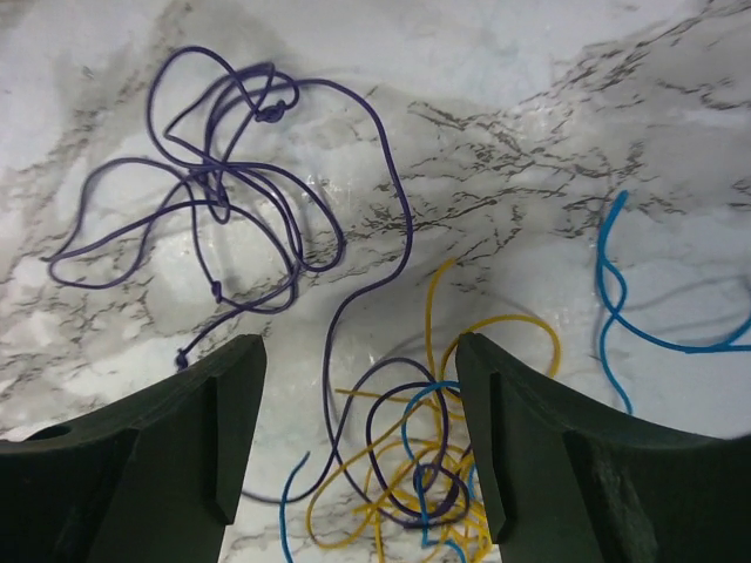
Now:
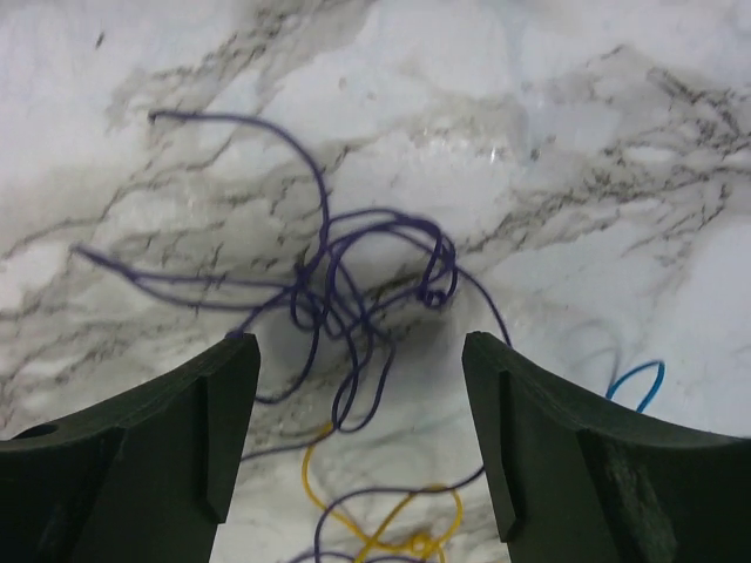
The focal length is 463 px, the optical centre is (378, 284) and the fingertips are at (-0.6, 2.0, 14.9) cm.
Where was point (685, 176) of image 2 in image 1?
[469, 202]
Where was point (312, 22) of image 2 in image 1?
[115, 114]
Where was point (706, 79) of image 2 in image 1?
[472, 104]
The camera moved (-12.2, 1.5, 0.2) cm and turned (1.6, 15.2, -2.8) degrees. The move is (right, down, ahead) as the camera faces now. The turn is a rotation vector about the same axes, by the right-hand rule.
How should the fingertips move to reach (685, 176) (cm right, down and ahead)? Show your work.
Same point in image 1: (469, 202)
Lens distortion: small
Corrected for the turn = (469, 202) rotated by (-1.6, -15.2, 2.8) degrees = (348, 218)
Disparity in x = 348 − 685 = -337 px
Pixels from centre = 348 − 378 = -30 px
Depth = (focal length × move right − pixels from centre × move ahead) / disparity = (463 × (-12.2) − (-30) × 0.2) / (-337) = (-5648.6 − (-6)) / (-337) = -5642.6 / (-337) = 16.7 cm
Right of the camera ≈ 11.3 cm
Down from the camera ≈ -3.9 cm
From the fingertips = (right, down, depth) − fingertips = (11.3, -3.9, 16.7) − (-0.6, 2.0, 14.9) = (11.9, -5.9, 1.8) cm
Between the fingers? no
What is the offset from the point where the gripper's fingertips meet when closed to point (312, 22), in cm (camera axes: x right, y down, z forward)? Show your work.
Same point in image 1: (115, 114)
Lens distortion: small
Corrected for the turn = (115, 114) rotated by (-1.6, -15.2, 2.8) degrees = (-66, 74)
Disparity in x = -66 − 312 = -378 px
Pixels from centre = -66 − 378 = -444 px
Depth = (focal length × move right − pixels from centre × move ahead) / disparity = (463 × (-12.2) − (-444) × 0.2) / (-378) = (-5648.6 − (-88.8)) / (-378) = -5559.8 / (-378) = 14.7 cm
Right of the camera = (x − centre x) × depth / focal length = (312 − 378) × 14.7 / 463 = -2.1 cm
Down from the camera = (y − centre y) × depth / focal length = (22 − 284) × 14.7 / 463 = -8.3 cm
From the fingertips = (right, down, depth) − fingertips = (-2.1, -8.3, 14.7) − (-0.6, 2.0, 14.9) = (-1.5, -10.3, -0.2) cm
Between the fingers? no
